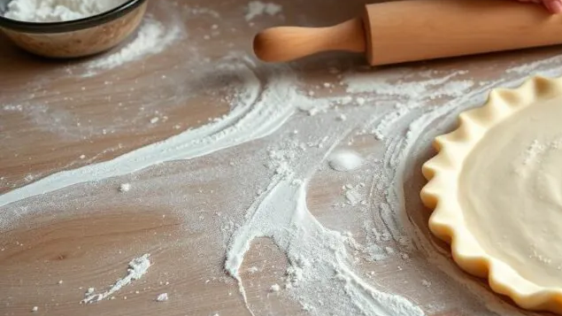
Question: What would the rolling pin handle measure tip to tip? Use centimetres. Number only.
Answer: 8.1

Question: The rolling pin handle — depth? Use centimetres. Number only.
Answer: 93.7

